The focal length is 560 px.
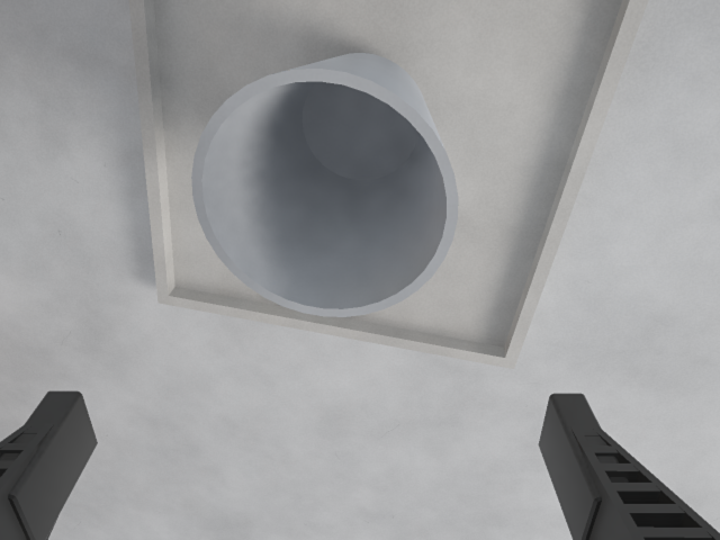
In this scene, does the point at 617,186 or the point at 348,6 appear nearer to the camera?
the point at 348,6

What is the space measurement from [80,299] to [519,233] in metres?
0.223

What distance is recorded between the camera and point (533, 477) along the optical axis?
0.314 m

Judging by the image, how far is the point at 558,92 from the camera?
0.201m

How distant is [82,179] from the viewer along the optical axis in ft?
0.828

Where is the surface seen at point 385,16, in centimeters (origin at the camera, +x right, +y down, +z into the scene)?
(0.9, -9.0, 19.6)

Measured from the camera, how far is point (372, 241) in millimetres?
191

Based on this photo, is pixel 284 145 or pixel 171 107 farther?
pixel 171 107

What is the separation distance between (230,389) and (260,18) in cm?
19.6

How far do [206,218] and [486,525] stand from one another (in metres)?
0.280

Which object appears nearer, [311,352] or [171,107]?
[171,107]

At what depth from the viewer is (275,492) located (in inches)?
13.96

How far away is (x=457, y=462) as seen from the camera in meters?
0.316

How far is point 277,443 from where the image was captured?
330mm

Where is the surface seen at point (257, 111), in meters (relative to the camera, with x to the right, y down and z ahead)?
(-0.030, -0.047, 0.165)

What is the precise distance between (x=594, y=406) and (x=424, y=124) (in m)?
0.206

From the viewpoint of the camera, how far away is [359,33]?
0.657 ft
